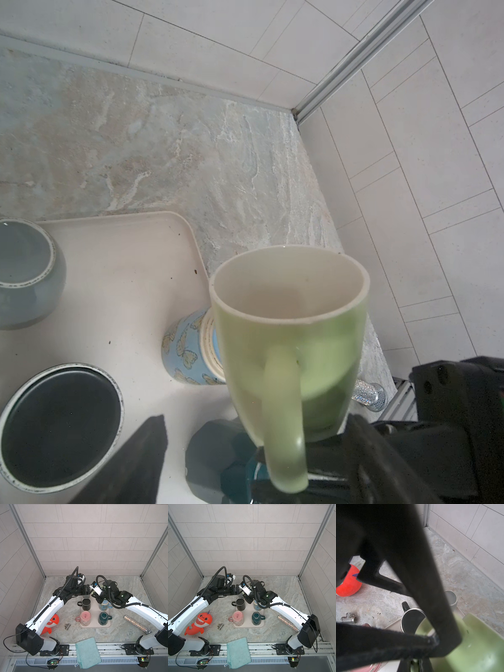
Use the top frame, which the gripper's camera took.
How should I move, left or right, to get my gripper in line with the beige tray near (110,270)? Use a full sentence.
In the photo, the beige tray near (110,270) is found to the left of the gripper.
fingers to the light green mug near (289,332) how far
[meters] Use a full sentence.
The distance from the fingertips to the light green mug near (289,332) is 0.035 meters.
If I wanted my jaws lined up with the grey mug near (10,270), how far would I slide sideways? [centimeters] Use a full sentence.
The sideways correction needed to align the end effector with the grey mug near (10,270) is 18.1 centimeters to the left.
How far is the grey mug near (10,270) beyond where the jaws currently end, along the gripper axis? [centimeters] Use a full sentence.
The remaining forward travel before the fingers are even with the grey mug near (10,270) is 12.8 centimeters.
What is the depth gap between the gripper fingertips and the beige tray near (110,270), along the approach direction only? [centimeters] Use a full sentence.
The beige tray near (110,270) lies ahead of the gripper tips, along the gripper axis, by 25.0 centimeters.
